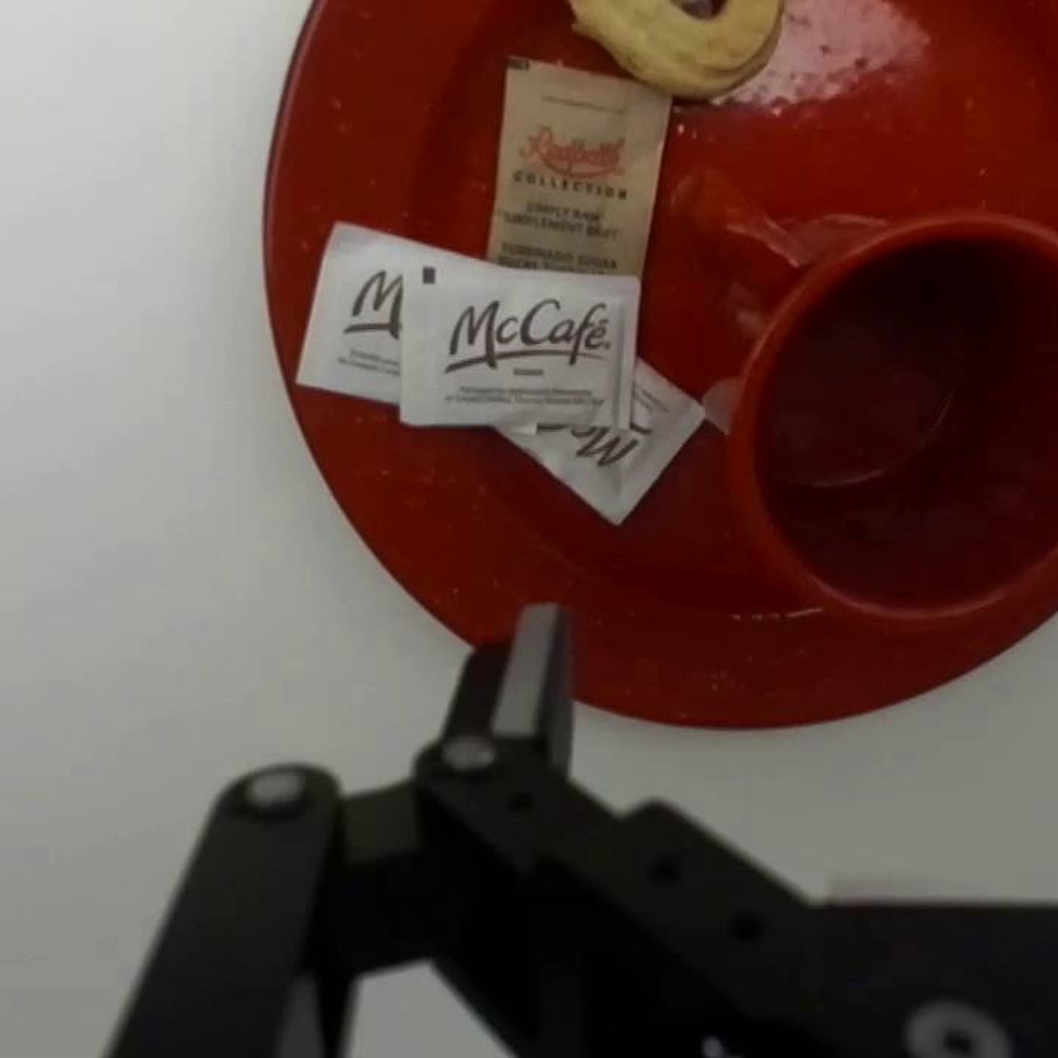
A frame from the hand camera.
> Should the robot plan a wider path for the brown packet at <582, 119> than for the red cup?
no
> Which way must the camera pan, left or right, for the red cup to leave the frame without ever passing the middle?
left
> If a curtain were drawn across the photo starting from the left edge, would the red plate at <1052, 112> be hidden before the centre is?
no
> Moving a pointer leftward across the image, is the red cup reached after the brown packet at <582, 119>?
no
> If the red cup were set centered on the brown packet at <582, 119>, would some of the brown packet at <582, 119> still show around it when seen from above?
no
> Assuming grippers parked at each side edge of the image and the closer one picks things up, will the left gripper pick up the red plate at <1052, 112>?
no
